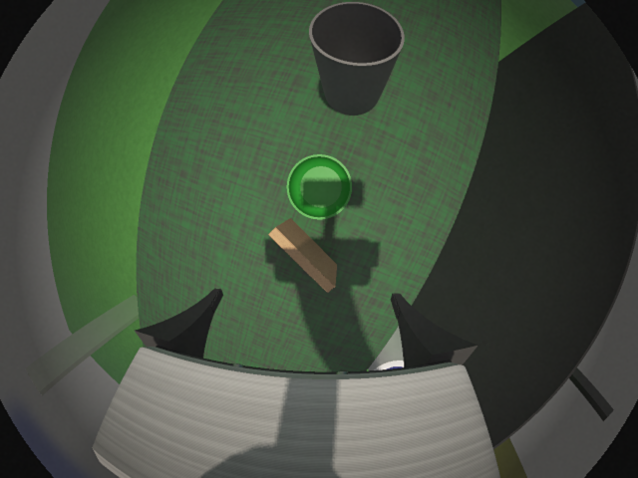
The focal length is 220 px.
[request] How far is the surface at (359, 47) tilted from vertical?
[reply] 1 deg
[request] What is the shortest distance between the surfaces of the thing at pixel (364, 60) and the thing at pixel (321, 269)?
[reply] 16 centimeters
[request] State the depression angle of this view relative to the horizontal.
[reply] 75 deg
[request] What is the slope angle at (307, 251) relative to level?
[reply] 89 deg
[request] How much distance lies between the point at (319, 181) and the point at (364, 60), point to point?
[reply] 18 centimeters
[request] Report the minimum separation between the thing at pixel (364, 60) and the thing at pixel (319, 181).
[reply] 7 centimeters
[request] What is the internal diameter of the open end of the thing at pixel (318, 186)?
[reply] 8 centimeters
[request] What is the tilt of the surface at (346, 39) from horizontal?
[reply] 89 deg
